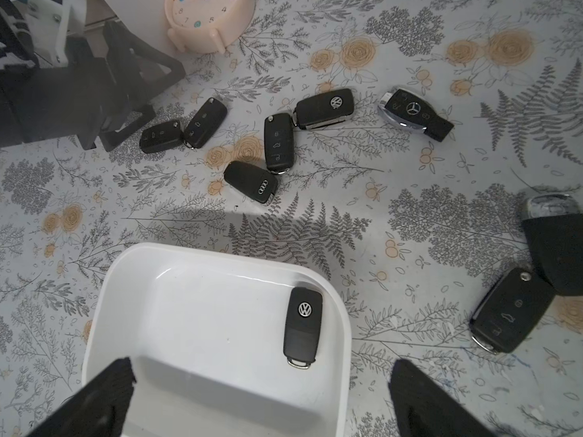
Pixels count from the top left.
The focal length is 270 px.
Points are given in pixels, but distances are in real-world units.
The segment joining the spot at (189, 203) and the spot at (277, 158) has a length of 12.6 centimetres.
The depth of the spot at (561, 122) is 28.0 centimetres.
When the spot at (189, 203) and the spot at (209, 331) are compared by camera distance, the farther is the spot at (189, 203).
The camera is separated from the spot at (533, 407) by 23.6 centimetres.
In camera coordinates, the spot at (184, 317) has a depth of 29.7 centimetres.
